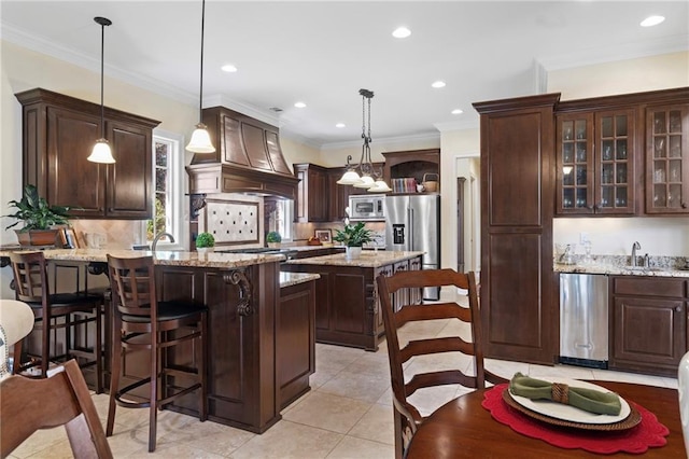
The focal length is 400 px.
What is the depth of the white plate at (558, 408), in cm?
101.7
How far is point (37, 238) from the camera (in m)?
3.311
